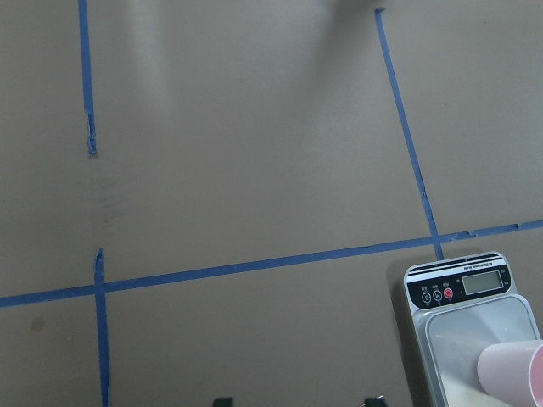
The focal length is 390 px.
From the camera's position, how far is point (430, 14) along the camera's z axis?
59.6cm

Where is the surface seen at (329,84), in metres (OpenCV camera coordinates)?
(0.077, -0.163, 0.529)

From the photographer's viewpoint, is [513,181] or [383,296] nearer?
[383,296]

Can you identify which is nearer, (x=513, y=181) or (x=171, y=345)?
(x=171, y=345)

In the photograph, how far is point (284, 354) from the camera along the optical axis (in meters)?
0.43

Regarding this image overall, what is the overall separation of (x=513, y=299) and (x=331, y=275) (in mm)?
220

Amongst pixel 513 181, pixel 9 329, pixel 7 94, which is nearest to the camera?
pixel 9 329

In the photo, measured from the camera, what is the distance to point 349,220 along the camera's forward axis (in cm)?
48.6

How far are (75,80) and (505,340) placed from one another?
22.90 inches

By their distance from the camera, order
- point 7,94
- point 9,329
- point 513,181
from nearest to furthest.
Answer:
point 9,329, point 7,94, point 513,181

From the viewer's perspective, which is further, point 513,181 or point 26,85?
point 513,181

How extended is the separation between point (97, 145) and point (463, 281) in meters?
0.46

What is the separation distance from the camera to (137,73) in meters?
0.48

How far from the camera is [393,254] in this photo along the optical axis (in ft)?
1.59

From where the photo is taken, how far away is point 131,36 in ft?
1.60

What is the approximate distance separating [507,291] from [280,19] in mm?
457

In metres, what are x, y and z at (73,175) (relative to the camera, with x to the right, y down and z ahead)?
(-0.217, -0.033, 0.432)

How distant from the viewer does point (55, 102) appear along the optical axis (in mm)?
448

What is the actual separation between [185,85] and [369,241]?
0.974ft

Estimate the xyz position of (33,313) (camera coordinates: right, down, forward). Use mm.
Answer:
(-237, 107, 392)

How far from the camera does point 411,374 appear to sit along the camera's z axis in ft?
1.49

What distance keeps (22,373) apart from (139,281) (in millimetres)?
135

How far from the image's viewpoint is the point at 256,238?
1.498 ft
